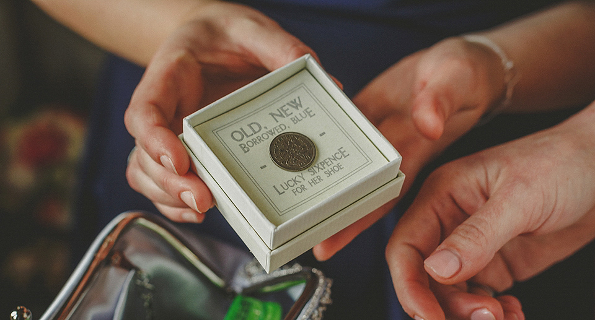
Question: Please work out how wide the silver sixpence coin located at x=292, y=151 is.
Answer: 1.9 centimeters

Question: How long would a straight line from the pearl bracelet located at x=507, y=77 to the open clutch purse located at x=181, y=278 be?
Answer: 21.1 centimeters

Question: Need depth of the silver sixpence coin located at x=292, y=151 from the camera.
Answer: 27.8 centimeters

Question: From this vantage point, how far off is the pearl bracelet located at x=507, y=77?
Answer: 38.5 centimeters

